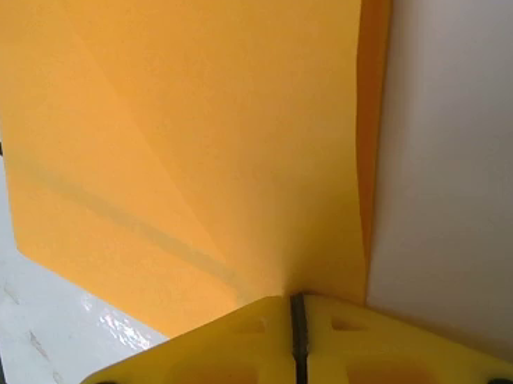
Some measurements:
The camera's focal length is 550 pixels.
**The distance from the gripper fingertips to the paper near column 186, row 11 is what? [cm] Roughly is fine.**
6 cm.

